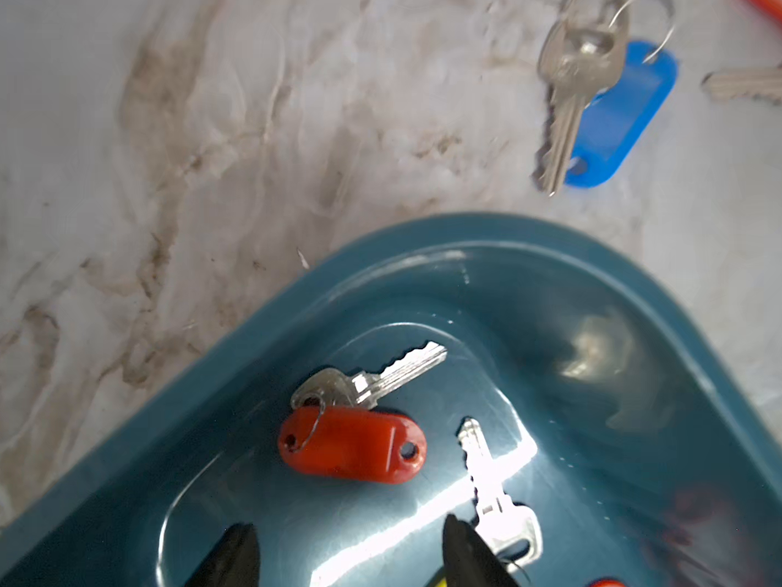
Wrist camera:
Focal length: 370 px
Query: Would the gripper still be short of the blue tag at (x=621, y=112) after advancing 6.8 in in the direction it points?
Result: no
Query: Forward distance along the gripper's pointing direction, fingertips to the red tag at (x=364, y=445) in inches? Use a full sentence.
Result: The forward distance from the fingertips along the gripper's axis to the red tag at (x=364, y=445) is 1.0 in.
Query: Determine the displacement, expressed in the gripper frame, that brings the fingertips to the silver key at (x=331, y=387). In inches, please. Use a full sentence.
Result: Relative to the jaws and in their own frame, the silver key at (x=331, y=387) is 0.3 in left, 0.8 in up and 1.4 in forward.
Query: lateral/vertical alignment correction for the red tag at (x=364, y=445)
In inches, please. Use a full sentence.
Result: Along its own axes, the gripper should go toward the red tag at (x=364, y=445) by 0.1 in right and 0.3 in up.
Query: How much should the hand move in the plane at right angles to the fingers to point right at the blue tag at (x=621, y=112) in inches? Use a full sentence.
Result: Getting the TCP in line with the blue tag at (x=621, y=112) takes 3.3 in right and 3.7 in up.
